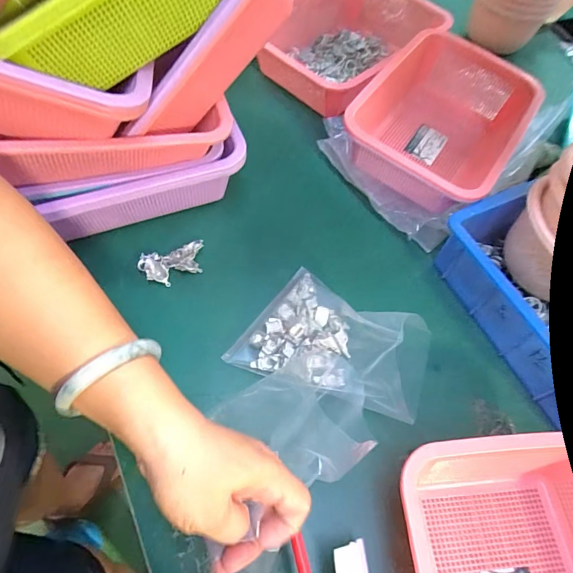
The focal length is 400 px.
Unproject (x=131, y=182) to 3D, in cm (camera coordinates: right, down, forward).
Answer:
(-16.9, -11.3, 43.2)

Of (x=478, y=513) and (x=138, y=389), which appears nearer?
(x=138, y=389)

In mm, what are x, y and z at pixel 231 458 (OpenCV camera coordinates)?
(-32, 100, 231)

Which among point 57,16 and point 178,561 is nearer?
point 57,16

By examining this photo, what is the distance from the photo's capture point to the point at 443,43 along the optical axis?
57.2 centimetres

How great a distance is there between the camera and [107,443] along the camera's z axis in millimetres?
1014

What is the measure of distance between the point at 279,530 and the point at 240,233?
1.279 ft

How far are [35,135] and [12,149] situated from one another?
23 millimetres

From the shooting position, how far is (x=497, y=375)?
17.42 inches

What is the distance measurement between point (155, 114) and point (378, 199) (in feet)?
0.978

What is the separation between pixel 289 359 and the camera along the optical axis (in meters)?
0.429

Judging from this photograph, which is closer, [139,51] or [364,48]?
[139,51]

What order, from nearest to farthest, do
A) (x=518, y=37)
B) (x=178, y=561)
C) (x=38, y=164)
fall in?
(x=178, y=561)
(x=38, y=164)
(x=518, y=37)

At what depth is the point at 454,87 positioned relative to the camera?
2.058 feet

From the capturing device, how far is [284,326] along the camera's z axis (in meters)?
0.444

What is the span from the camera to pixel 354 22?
0.783m

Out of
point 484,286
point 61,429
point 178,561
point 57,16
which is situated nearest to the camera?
point 57,16

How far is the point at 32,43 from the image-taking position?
0.989ft

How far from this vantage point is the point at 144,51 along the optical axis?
35.5 cm

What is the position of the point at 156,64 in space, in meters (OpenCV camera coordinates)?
(-0.123, -0.209, 0.373)

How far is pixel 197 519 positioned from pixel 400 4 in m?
0.885

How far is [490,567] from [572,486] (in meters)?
0.106

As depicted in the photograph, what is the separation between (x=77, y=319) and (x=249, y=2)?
1.020 feet
